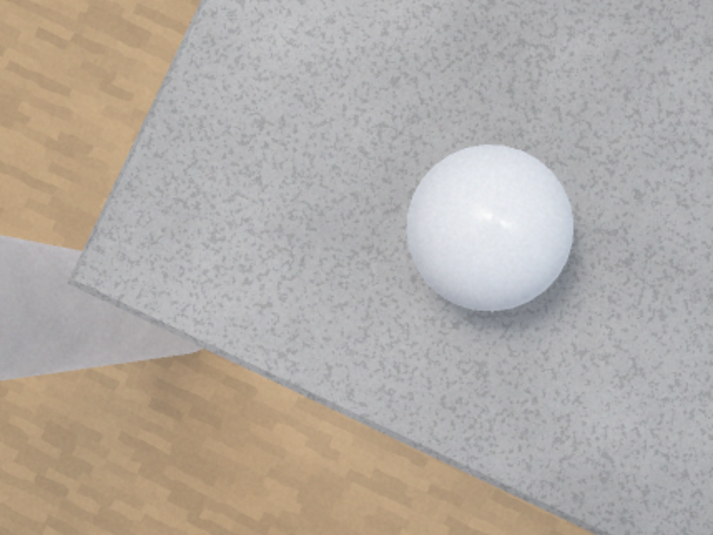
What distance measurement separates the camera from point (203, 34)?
0.238 metres

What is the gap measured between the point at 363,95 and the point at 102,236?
0.079 m

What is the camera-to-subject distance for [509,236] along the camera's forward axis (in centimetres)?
18.9

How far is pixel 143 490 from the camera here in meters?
0.954

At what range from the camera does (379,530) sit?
0.930 m

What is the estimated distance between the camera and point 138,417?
95.9 cm

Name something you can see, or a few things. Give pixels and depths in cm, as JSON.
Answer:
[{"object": "ball", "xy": [489, 228], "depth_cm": 18.9}]

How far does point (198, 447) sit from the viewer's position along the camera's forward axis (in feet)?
3.122

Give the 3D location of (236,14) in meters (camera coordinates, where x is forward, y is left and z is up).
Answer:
(0.238, 0.032, 0.068)

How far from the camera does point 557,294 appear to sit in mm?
226

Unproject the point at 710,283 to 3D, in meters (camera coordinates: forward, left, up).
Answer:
(0.223, -0.092, -0.004)

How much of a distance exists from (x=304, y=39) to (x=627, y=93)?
87 millimetres

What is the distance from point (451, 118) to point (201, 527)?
0.807 m

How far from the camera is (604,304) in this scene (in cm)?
22.5
